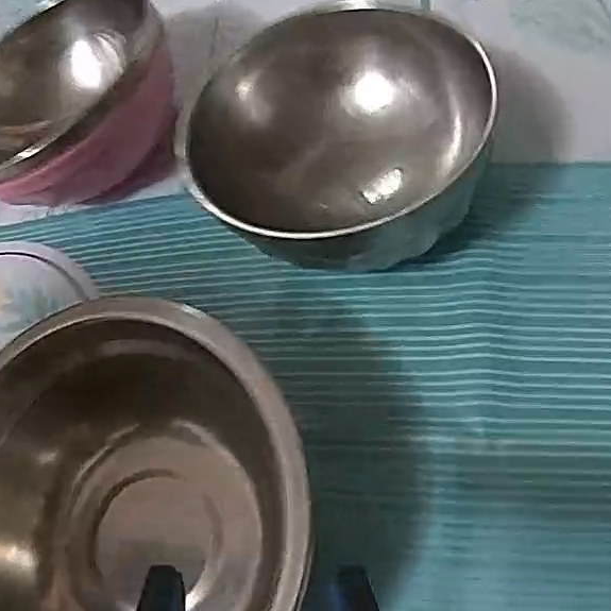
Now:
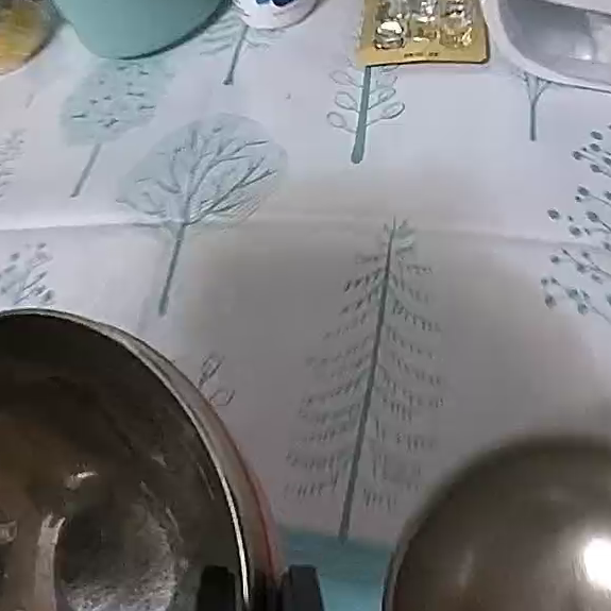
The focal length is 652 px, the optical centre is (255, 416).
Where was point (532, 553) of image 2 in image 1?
[322, 107]
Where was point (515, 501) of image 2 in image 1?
[290, 61]
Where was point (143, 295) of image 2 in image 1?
hidden
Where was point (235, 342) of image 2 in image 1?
hidden
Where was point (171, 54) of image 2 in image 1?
out of view
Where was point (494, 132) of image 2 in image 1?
out of view
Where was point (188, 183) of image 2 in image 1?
hidden
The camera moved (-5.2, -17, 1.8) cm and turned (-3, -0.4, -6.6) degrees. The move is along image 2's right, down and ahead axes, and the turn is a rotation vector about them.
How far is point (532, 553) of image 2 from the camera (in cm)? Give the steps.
Same point in image 1: (322, 107)
Lens distortion: too large to triangulate
Depth ≈ 20.0 cm
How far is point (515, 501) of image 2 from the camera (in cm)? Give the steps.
Same point in image 1: (290, 61)
Lens distortion: too large to triangulate
Depth ≈ 19.4 cm
